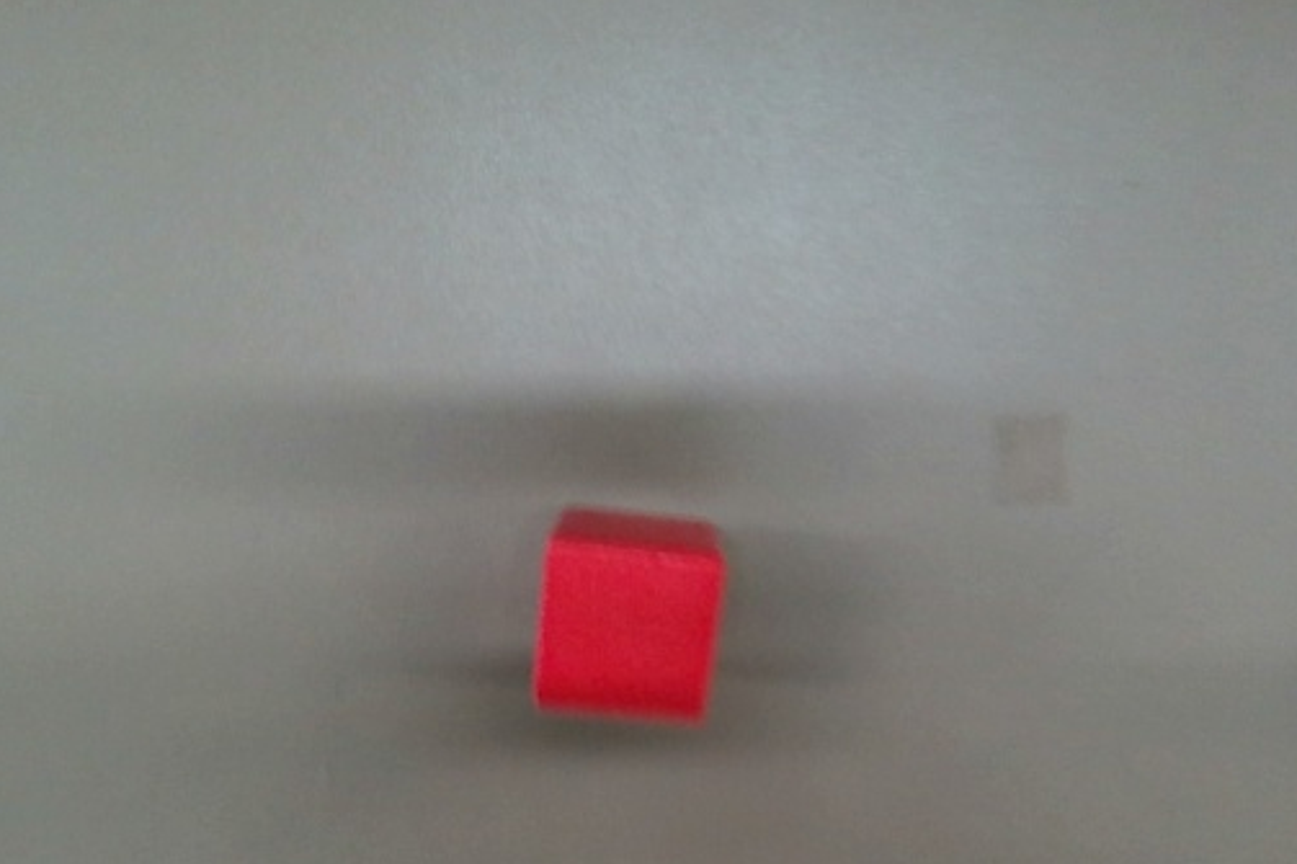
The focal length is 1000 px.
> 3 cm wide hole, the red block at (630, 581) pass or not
No.
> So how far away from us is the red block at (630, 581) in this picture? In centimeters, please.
~27.3 cm.
